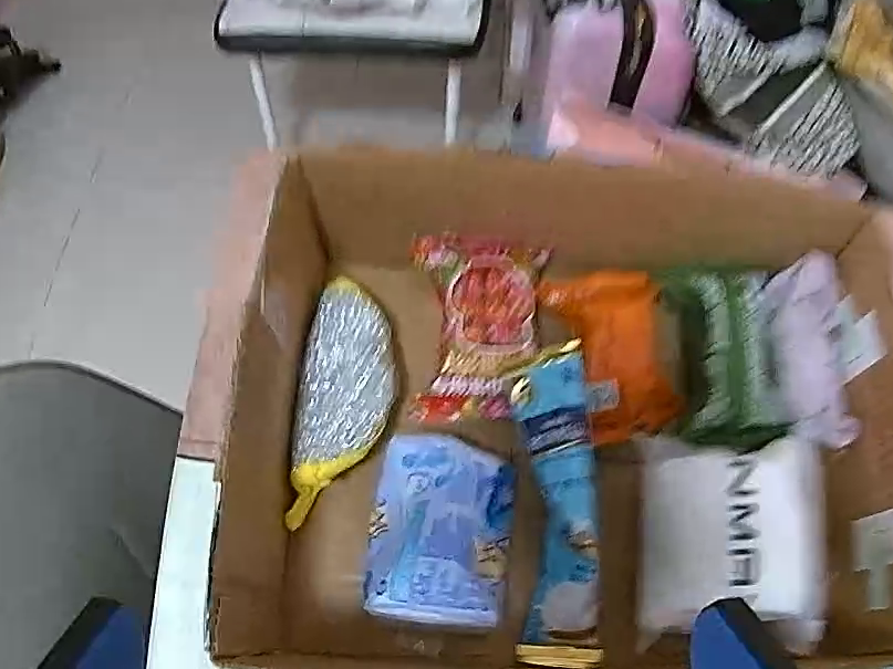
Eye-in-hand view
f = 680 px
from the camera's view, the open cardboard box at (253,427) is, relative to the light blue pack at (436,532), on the left.
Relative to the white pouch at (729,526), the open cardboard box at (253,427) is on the left in the image.
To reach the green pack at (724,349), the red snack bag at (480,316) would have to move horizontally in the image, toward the right.
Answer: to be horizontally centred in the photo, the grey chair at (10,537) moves right.
